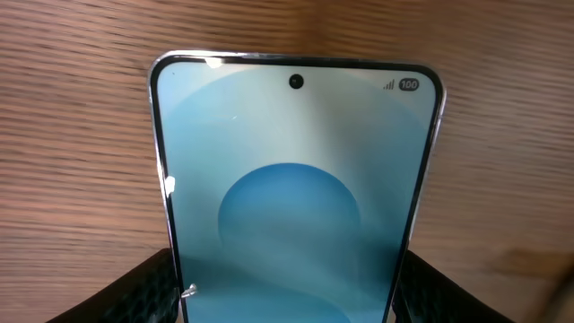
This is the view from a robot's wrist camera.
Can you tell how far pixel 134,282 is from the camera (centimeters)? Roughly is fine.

7 centimeters

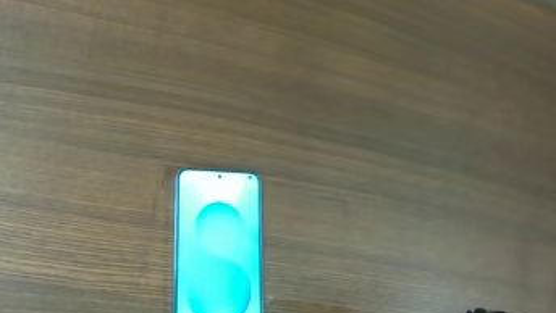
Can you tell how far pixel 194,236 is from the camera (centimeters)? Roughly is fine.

40 centimeters

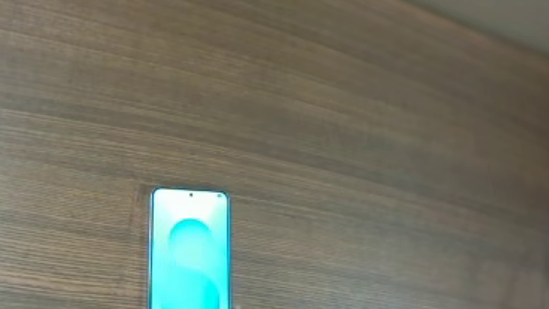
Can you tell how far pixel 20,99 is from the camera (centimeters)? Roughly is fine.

37 centimeters

